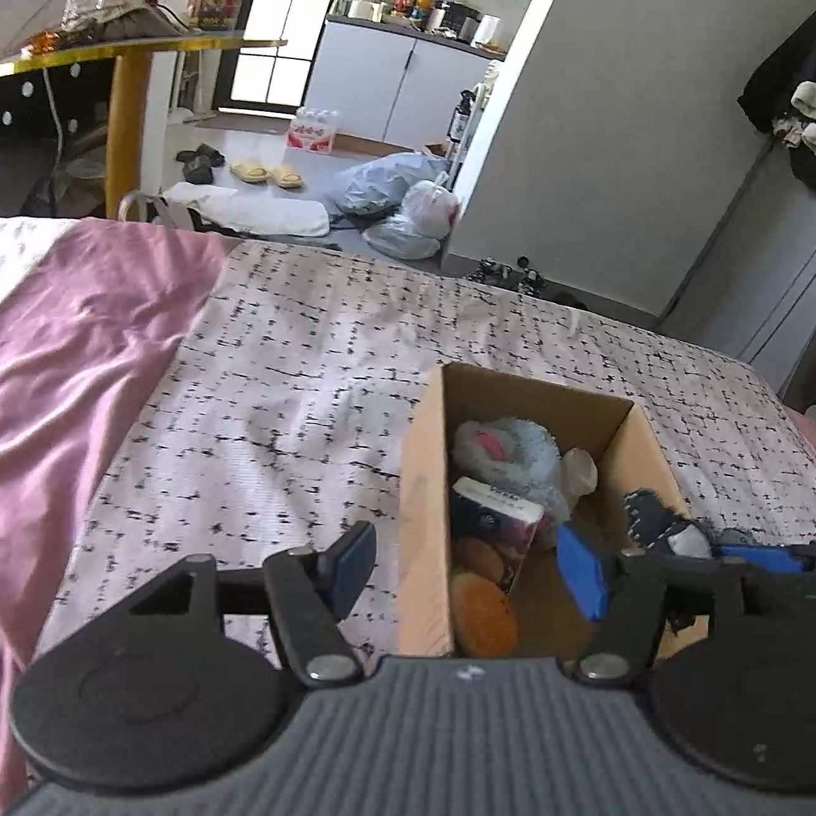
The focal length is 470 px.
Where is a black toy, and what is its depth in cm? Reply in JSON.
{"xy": [651, 512], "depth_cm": 19.8}
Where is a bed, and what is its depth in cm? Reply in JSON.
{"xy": [287, 376], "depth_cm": 39.2}
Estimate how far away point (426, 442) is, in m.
0.291
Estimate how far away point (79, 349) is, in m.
0.317
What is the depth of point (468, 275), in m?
1.472
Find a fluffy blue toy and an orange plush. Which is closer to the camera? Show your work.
Fluffy blue toy: at (513, 445), depth ≈ 31.9 cm
Orange plush: at (484, 616), depth ≈ 24.1 cm
Depths: 24.1 < 31.9
Answer: orange plush
